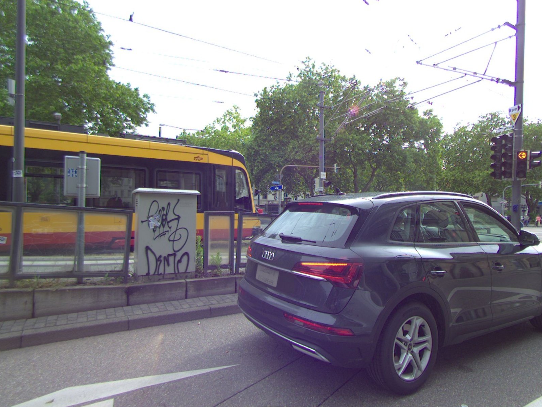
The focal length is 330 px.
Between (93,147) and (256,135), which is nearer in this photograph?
(93,147)

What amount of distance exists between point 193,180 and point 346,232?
1061 cm

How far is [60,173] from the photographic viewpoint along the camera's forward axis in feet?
13.7

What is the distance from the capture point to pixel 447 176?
7333cm

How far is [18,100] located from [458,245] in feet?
17.5

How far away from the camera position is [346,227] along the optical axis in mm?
2824

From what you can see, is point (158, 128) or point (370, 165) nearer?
point (158, 128)

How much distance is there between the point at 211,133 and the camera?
6274 cm

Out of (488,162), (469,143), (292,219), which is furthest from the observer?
(469,143)

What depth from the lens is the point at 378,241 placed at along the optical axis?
2.76 metres

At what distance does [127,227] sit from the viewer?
453 cm

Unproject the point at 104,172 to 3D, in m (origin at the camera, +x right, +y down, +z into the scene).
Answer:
(-5.81, -1.04, 11.68)

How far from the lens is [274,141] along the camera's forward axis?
46.8 meters

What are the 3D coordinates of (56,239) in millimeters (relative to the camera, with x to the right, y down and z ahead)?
(-5697, 912, 8940)

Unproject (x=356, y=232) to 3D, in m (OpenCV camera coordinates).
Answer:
(0.69, 0.23, 2.67)

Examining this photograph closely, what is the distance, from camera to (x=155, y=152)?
10.3 m

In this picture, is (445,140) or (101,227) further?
(445,140)

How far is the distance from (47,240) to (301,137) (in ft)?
122

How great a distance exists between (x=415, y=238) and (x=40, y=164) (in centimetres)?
949

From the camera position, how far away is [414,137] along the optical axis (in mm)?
43124

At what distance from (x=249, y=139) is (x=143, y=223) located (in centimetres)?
4357

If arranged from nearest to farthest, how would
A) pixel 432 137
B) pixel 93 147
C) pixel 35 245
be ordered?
pixel 35 245, pixel 93 147, pixel 432 137

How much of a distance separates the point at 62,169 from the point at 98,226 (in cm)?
575
